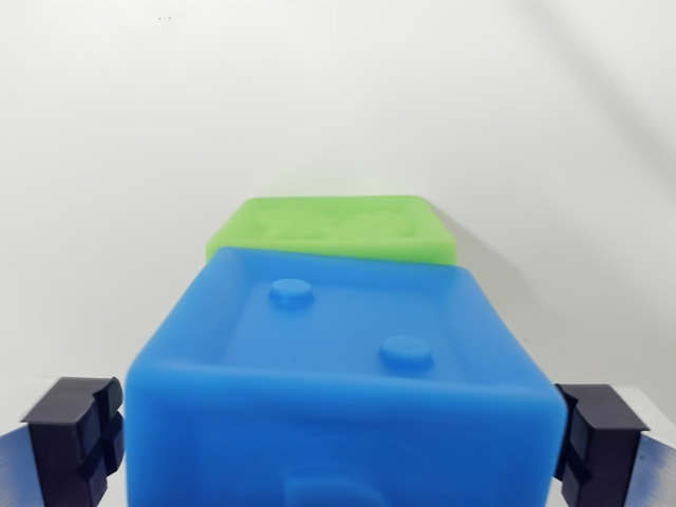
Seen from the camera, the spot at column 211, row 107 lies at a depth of 149 millimetres.
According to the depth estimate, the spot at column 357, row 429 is 67 millimetres from the camera.
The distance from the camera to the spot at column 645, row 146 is 154 millimetres.
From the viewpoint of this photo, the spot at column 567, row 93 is 149 millimetres away.
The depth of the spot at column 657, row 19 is 144 millimetres.
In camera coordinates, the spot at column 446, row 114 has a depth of 150 millimetres.
